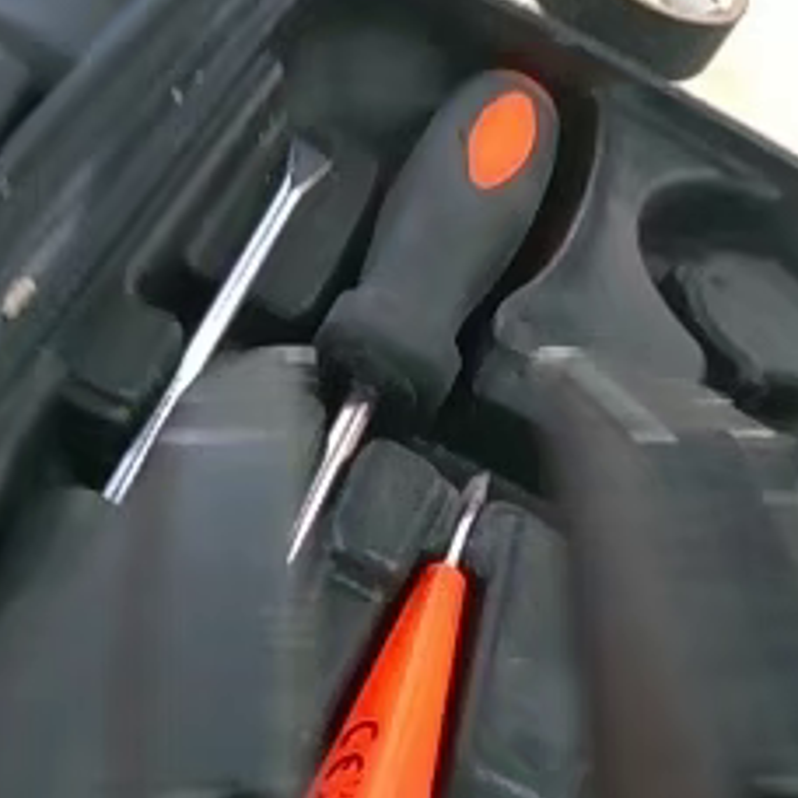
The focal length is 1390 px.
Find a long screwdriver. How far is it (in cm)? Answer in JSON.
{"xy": [481, 162], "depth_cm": 23.3}
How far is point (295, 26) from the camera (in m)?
0.243
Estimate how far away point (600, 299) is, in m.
0.225
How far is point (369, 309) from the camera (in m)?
0.198
